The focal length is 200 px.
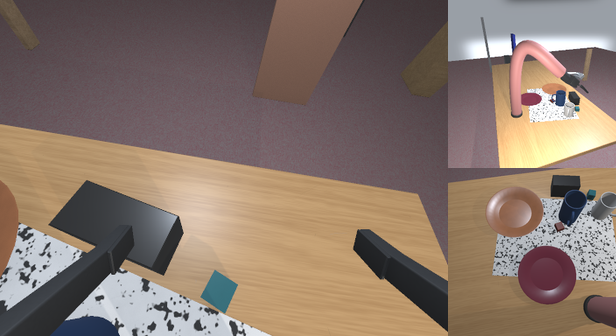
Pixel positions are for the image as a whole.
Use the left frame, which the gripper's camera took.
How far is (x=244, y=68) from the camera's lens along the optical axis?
5.320 feet

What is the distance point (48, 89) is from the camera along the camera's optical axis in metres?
1.29

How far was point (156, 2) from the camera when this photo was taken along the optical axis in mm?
2112

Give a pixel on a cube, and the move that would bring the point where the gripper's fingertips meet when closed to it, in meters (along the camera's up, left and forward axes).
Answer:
(219, 292), offset (-0.098, 0.015, 0.118)

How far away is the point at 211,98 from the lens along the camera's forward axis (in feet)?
4.58

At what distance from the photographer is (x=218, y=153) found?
115.2cm

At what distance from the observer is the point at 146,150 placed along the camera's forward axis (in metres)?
0.34

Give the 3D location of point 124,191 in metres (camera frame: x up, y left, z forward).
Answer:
(-0.034, 0.145, 0.297)

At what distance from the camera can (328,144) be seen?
1267 mm

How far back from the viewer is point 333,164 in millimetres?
1186

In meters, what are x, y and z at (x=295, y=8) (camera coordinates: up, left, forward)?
(0.777, -0.349, 0.993)

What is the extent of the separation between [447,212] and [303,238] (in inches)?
53.10

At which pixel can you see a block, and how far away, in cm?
[114, 210], 21.0 cm

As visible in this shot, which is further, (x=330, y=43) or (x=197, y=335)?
(x=330, y=43)

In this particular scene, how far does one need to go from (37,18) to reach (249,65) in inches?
72.87

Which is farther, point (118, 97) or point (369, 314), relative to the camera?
point (118, 97)

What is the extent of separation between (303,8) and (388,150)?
0.98 meters

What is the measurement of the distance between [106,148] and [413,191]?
1.50 metres

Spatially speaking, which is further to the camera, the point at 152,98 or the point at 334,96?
the point at 334,96
